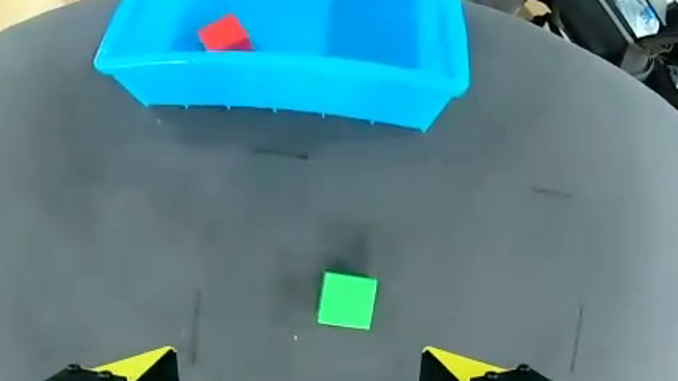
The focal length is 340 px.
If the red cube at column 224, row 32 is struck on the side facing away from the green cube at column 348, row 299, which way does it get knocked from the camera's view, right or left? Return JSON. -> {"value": "right"}
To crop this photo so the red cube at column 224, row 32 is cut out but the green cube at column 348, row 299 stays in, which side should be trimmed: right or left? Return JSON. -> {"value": "left"}
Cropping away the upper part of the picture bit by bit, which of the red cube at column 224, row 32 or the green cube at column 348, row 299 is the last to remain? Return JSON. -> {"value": "the green cube"}
